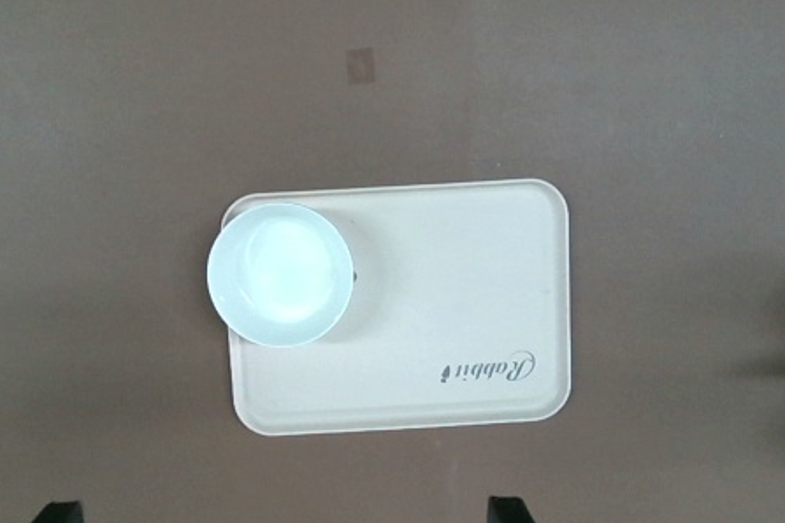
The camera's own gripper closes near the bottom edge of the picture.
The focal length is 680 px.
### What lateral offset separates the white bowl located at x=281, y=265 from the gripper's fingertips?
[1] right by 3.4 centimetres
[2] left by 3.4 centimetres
2

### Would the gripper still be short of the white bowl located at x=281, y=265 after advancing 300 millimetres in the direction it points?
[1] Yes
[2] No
1

